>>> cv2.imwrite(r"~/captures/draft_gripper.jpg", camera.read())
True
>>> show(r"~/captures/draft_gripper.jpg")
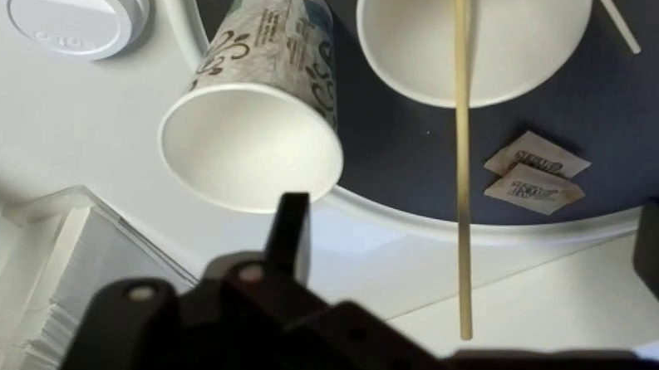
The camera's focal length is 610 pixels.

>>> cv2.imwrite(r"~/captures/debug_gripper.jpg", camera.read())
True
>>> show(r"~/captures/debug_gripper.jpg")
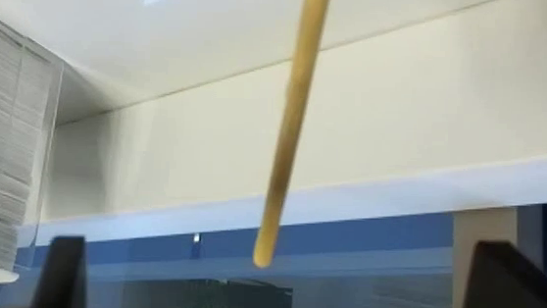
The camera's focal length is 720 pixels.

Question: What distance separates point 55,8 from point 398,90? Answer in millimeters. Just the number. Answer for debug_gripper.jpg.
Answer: 241

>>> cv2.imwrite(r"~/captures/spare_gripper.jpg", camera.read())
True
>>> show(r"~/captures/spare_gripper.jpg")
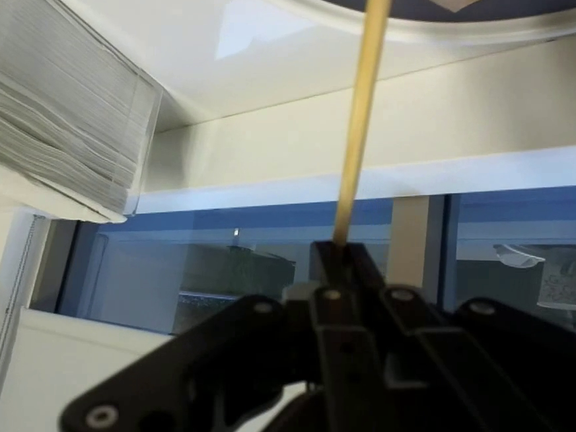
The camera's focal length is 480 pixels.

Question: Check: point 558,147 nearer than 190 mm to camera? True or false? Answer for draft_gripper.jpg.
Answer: False.

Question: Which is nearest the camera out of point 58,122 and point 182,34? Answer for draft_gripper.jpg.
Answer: point 182,34

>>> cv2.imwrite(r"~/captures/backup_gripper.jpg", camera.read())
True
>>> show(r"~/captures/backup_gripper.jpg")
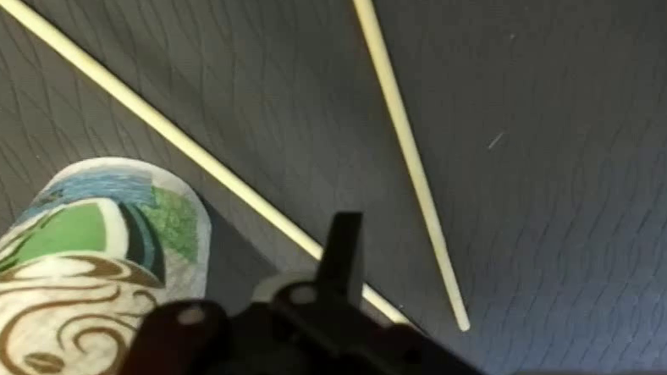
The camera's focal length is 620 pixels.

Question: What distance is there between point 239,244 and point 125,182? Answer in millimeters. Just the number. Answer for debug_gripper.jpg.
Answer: 202

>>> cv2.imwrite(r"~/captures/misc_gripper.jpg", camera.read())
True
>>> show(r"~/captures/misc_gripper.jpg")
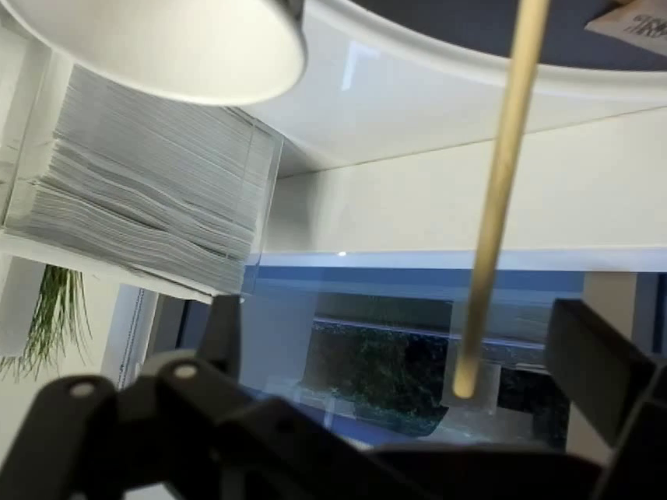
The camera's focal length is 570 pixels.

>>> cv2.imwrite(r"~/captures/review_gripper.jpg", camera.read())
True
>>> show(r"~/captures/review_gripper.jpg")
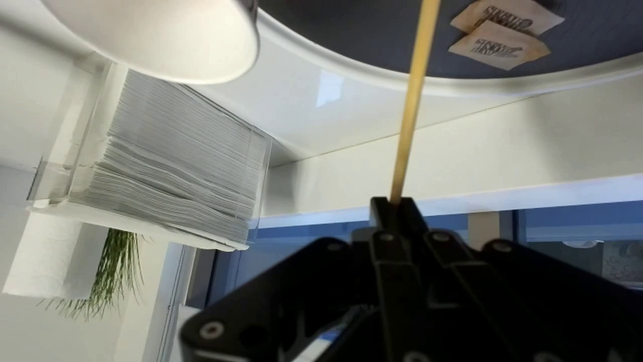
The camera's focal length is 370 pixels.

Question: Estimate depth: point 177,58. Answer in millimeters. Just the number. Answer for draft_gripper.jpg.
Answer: 420

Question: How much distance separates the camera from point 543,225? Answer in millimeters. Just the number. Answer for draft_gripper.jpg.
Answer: 504

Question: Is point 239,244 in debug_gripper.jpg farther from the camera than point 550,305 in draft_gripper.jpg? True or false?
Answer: True.

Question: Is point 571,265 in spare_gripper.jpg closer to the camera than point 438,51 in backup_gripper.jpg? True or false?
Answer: False.

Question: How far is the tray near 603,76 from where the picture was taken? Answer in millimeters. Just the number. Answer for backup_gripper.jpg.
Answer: 205

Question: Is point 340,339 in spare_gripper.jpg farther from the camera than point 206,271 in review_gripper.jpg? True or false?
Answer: False.

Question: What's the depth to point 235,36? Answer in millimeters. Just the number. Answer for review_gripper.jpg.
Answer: 164

